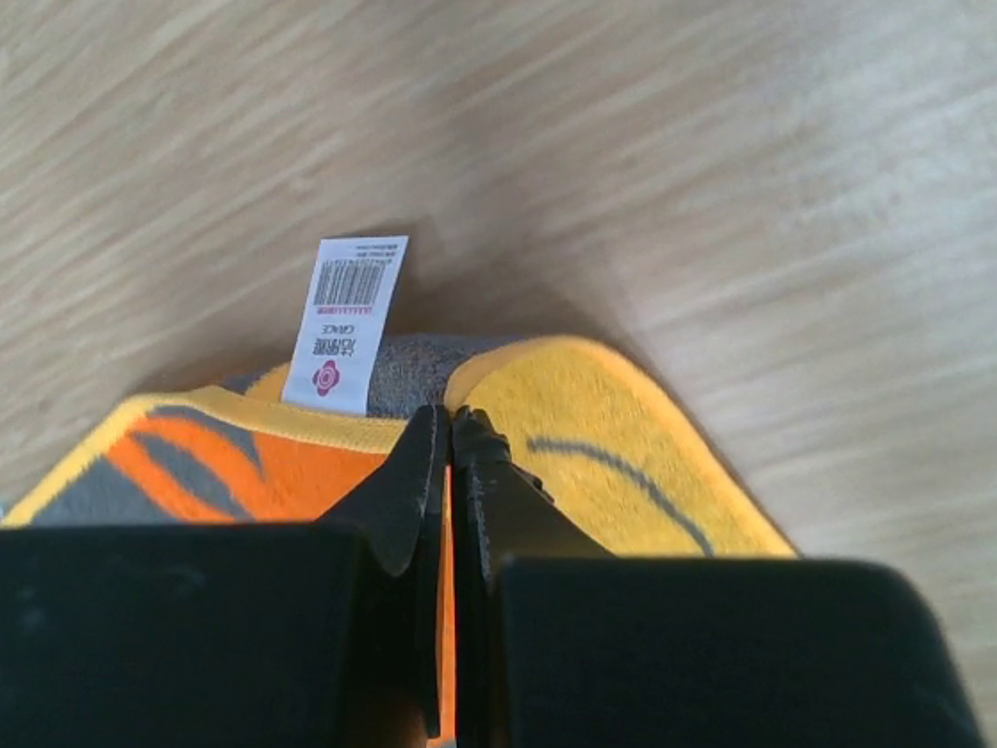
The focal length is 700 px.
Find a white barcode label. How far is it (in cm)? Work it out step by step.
Position in the image: (357, 320)
Endpoints: (322, 409), (365, 238)
Apparent size = √((365 - 322)² + (409 - 238)²) = 176 px
True size ≈ 4.8 cm
Distance from the camera = focal length × true size / apparent size = 700 × 4.8 / 176 = 19.1 cm
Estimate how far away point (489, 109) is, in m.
0.171
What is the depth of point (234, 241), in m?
0.204
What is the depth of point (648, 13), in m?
0.154
